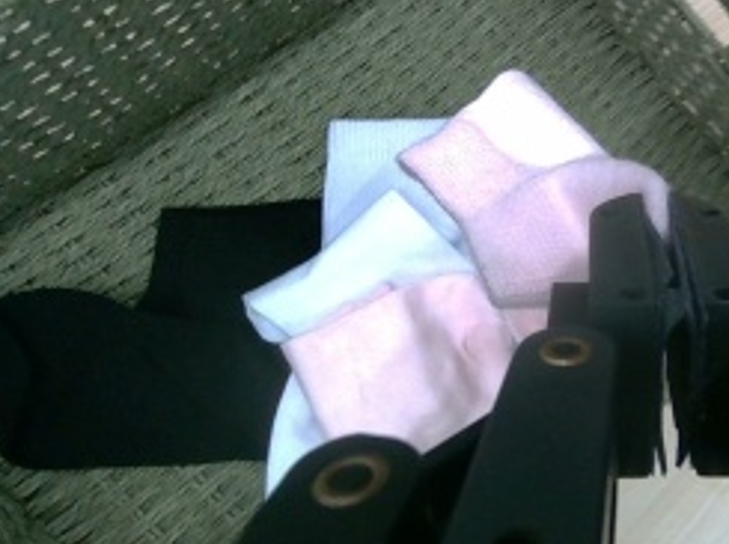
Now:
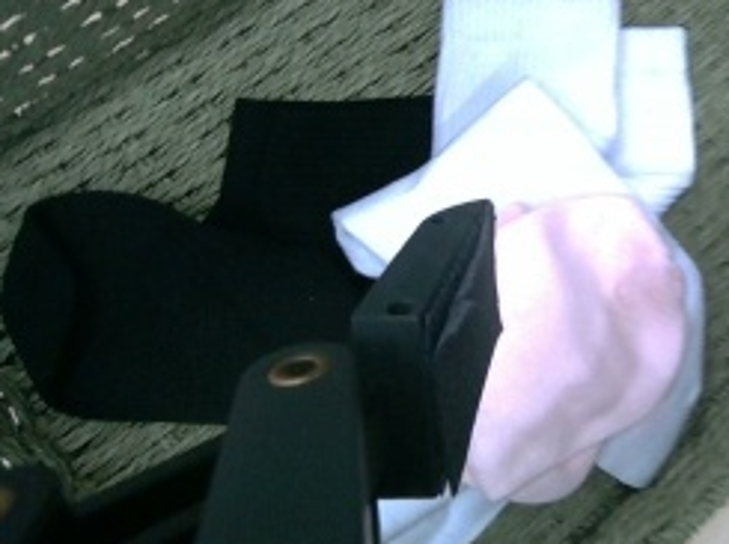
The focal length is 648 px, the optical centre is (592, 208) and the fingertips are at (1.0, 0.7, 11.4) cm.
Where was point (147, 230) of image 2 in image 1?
[88, 317]
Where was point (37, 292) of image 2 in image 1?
out of view
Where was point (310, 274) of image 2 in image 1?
[226, 344]
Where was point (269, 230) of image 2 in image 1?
[189, 311]
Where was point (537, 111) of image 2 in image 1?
[400, 211]
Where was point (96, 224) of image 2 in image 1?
[46, 315]
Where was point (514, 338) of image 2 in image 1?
[382, 383]
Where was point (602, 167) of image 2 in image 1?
[451, 252]
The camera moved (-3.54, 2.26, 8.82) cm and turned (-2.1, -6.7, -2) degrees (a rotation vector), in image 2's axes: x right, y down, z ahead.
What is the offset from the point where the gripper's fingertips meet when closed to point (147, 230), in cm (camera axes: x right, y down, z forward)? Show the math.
In image 1: (88, 317)
Lens distortion: small
With the camera's turn undone = (88, 317) rotated by (2.1, 6.7, 2) degrees = (199, 270)
Shift in x = 199 − 147 = 52 px
Pixels from centre = 199 − 592 = -393 px
Depth = (focal length × move right − pixels from centre × move ahead) ÷ shift = (648 × (-3.54) − (-393) × 8.82) ÷ 52 = (-2293.92 − (-3466.26)) ÷ 52 = 1172.34 ÷ 52 = 22.5 cm
Right of the camera ≈ -15.7 cm
Down from the camera ≈ 0.8 cm
Offset = (right, down, depth) − fingertips = (-15.7, 0.8, 22.5) − (1.0, 0.7, 11.4) = (-16.7, 0.1, 11.1) cm
Between the fingers? no
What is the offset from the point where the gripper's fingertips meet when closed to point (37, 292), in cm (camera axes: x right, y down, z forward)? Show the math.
In image 1: out of view, so can't triangulate
Estimated depth ≈ 21.4 cm
Right of the camera ≈ -18.6 cm
Down from the camera ≈ 2.8 cm
Offset = (right, down, depth) − fingertips = (-18.6, 2.8, 21.4) − (1.0, 0.7, 11.4) = (-19.6, 2.1, 10.0) cm
Between the fingers? no
